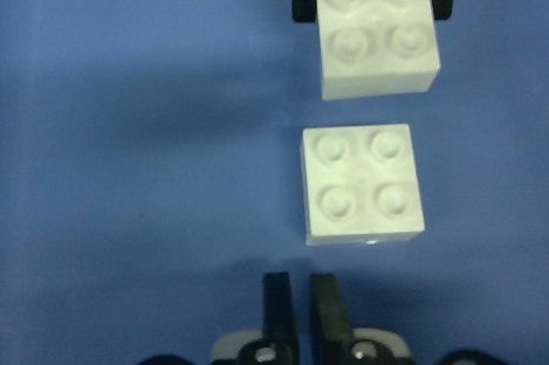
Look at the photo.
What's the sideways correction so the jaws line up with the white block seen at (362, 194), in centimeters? Right 1.7 centimeters.
